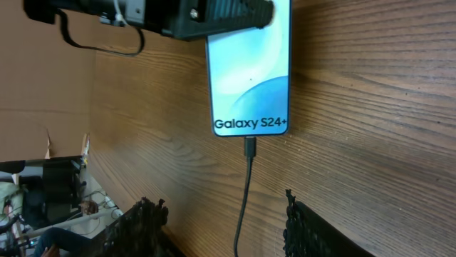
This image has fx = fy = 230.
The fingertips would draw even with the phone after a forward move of 5.7in.
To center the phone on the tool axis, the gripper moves 0.7in right and 1.8in up.
